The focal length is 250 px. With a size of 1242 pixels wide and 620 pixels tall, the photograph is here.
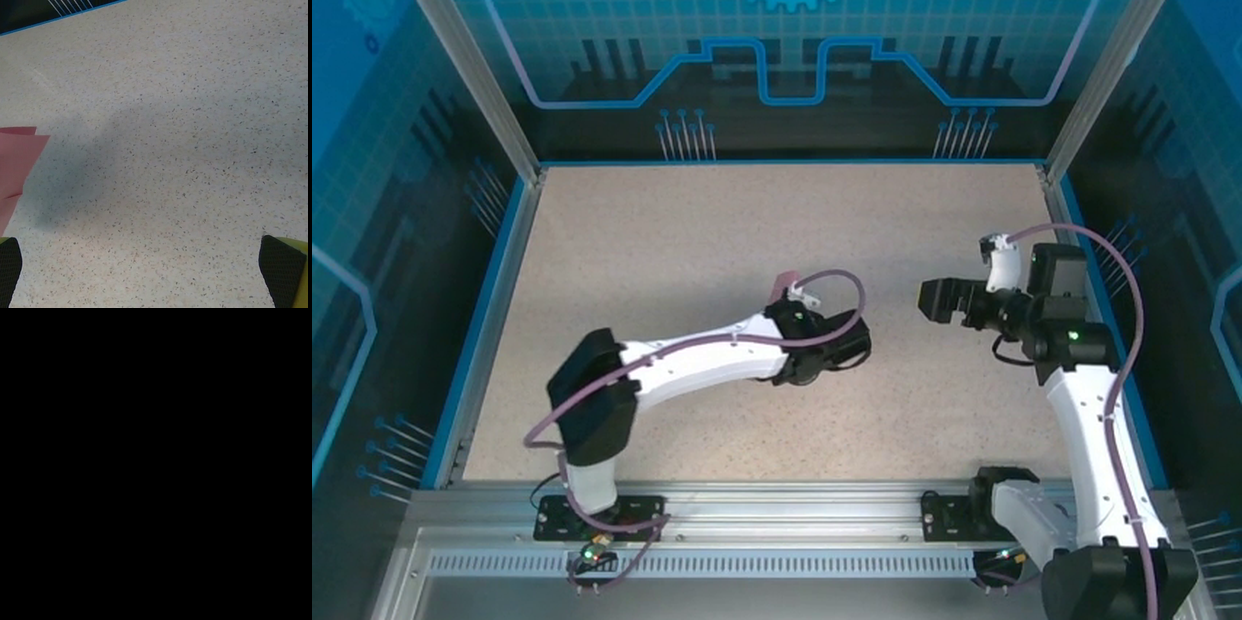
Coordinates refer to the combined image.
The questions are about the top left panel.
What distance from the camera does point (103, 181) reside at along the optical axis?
39.1 cm

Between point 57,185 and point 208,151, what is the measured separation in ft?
0.859

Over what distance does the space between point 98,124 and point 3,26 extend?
62.7 centimetres

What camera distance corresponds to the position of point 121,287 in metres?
0.317

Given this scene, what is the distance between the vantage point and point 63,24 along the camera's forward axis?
63.2 cm

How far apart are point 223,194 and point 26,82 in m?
0.539

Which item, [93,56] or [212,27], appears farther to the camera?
[93,56]

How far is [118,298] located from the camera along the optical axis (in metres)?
0.313

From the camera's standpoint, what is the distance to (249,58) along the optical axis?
0.373 metres

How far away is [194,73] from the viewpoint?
40.3cm

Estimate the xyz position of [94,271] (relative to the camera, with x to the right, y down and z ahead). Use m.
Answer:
(-0.082, 0.163, 0.339)

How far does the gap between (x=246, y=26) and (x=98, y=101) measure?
0.896 feet

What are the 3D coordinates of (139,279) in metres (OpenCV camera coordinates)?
(-0.018, 0.158, 0.312)

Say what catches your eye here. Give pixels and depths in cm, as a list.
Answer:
- folded panel (4, 174): 29.5 cm

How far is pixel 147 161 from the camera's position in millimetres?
375

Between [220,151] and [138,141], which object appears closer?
[220,151]

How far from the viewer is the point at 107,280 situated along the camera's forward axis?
1.074ft

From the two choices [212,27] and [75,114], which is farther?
[75,114]
